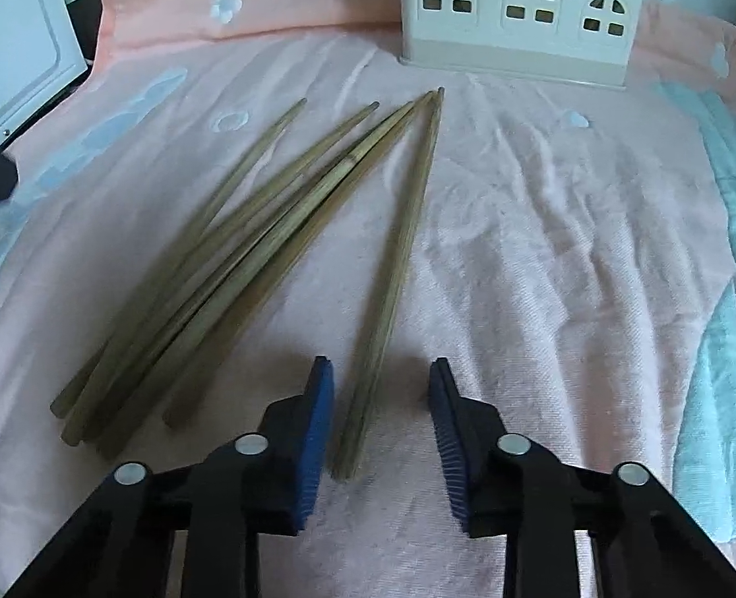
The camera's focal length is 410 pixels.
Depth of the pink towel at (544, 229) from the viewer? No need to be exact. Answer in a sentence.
The camera is separated from the pink towel at (544, 229) by 16 cm.
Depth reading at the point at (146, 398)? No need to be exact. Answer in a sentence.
Along the camera's viewing axis, the point at (146, 398) is 13 cm out.
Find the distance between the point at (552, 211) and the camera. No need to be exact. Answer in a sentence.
From the lens, the point at (552, 211) is about 17 cm away.
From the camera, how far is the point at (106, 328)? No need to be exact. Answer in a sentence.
The range from the camera to the point at (106, 328) is 15 cm.
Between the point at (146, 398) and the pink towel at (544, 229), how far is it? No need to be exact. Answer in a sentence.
Measured point to point, the pink towel at (544, 229) and the point at (146, 398) are 17 cm apart.
